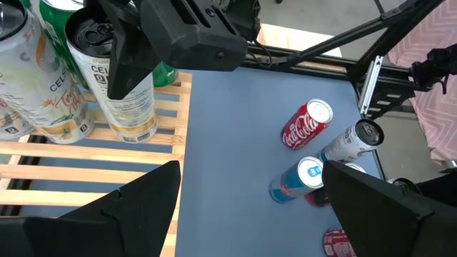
If I flick the black lid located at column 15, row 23 sideways toward whichever left-or-right border of the image is farthest, does it go left or right?
right
To get the red cola can located at column 310, row 121 sliding toward the white can located at column 40, row 93, which side of it do I hit, left or right, camera view?
right
With only the camera's flash as light, would the white can located at column 40, row 93 receive more flash light than the red cola can located at column 310, row 121?
yes
Measuring distance in pixels from the image's bottom edge, which of the green can located at column 54, row 11 or the white can located at column 40, row 93 is farther?
the green can
From the camera's perspective, is 'to the left of the red cola can located at column 310, row 121' a wrong description of where the black lid is?
no
Which half of a non-mirrored copy of this photo contains the white can located at column 40, row 93, left or right?
left
